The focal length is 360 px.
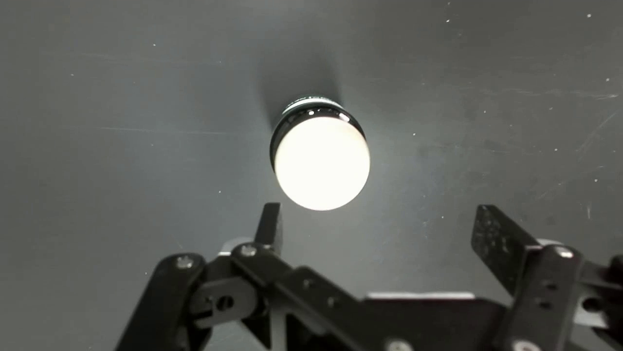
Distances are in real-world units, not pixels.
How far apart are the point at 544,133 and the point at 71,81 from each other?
409 millimetres

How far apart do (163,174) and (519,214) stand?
0.339m

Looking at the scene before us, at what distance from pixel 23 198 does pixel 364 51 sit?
1.054 ft

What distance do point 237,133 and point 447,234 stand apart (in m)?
0.224

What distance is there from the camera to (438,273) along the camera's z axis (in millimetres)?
367

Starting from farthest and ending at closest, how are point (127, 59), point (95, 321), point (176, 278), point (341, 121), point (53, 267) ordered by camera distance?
point (95, 321), point (53, 267), point (127, 59), point (341, 121), point (176, 278)

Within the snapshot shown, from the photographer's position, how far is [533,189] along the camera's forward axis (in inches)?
13.58

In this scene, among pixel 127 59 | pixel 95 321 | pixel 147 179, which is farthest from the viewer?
pixel 95 321

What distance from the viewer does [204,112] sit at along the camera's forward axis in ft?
0.989

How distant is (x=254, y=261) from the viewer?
109mm

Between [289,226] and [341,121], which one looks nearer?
[341,121]

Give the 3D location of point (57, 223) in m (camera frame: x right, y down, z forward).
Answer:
(-0.231, 0.041, 0.322)

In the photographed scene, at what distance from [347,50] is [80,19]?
0.208 metres

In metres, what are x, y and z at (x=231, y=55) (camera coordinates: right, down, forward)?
(-0.066, -0.098, 0.289)

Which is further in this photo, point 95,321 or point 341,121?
point 95,321

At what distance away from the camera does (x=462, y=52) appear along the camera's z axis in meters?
0.301

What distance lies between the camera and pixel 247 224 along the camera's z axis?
1.104 ft

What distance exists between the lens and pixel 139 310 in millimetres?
88

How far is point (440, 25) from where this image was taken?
294mm

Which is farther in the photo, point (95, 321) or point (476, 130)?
point (95, 321)

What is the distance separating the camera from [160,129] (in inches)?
11.93

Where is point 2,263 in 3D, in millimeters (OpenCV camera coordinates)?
(-287, 79, 330)

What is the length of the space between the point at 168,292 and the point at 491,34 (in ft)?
1.031
